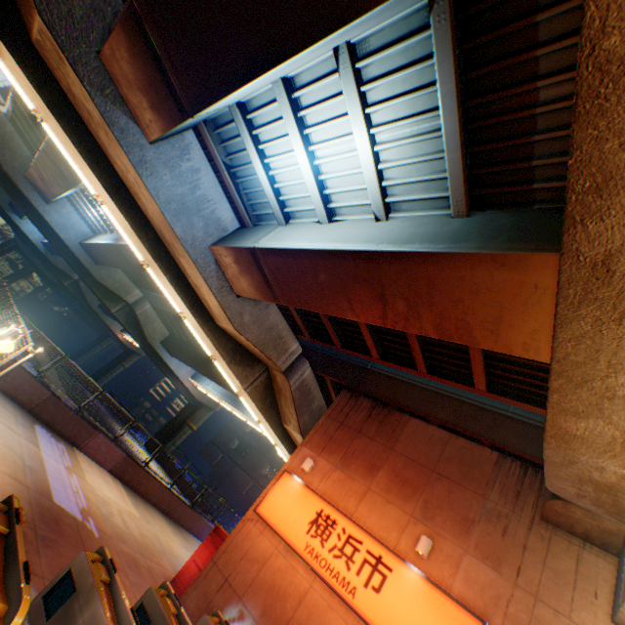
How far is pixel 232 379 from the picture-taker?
14664mm

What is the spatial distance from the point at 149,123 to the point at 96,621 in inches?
401

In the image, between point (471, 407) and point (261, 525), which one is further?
point (471, 407)

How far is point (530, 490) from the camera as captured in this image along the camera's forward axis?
8586mm

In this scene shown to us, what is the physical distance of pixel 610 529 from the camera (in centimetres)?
694

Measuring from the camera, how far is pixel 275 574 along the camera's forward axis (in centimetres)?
909

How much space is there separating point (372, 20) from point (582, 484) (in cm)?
874

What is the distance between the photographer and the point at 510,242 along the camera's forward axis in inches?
188

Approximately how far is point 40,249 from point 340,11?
55.3 metres

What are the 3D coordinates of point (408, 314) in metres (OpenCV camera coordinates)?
(2.06, 0.05, 6.70)

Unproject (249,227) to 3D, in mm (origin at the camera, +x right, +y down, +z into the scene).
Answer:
(-2165, -2937, 10742)

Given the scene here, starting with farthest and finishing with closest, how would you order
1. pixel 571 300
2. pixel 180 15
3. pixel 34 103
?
pixel 34 103 > pixel 180 15 > pixel 571 300

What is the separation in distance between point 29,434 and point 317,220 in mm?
11768

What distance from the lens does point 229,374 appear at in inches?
573

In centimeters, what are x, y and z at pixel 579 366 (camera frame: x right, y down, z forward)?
(348, 71, 407)

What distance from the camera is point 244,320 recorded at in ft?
39.8

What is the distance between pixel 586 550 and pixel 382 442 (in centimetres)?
557

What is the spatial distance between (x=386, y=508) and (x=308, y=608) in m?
3.25

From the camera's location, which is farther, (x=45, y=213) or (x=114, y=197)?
(x=45, y=213)

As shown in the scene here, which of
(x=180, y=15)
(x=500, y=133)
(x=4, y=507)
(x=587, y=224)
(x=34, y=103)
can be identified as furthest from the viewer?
(x=34, y=103)

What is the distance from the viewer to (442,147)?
5.76 m

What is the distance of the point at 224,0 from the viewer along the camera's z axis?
4.93 metres

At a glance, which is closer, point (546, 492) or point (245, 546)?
point (546, 492)
